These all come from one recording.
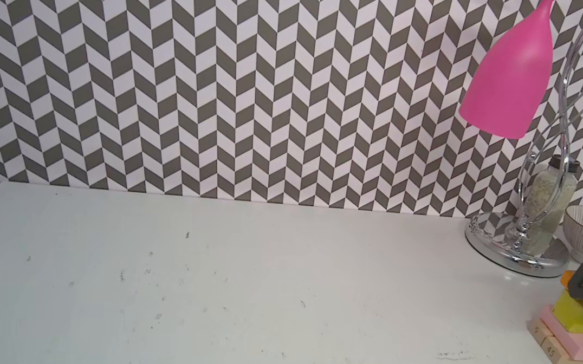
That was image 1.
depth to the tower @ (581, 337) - 12 inches
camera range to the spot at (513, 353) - 13 inches
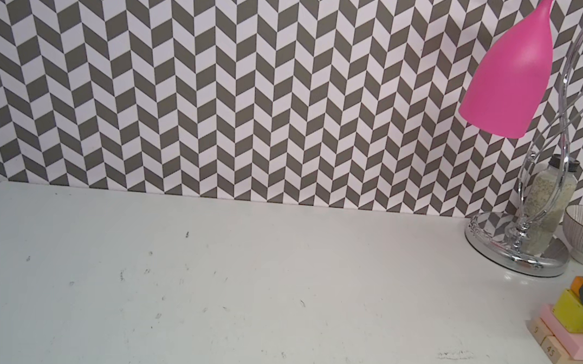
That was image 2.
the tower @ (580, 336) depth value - 12 inches
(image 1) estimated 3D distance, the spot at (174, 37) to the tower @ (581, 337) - 22 inches
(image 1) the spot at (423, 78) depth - 22 inches
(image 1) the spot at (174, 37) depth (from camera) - 20 inches
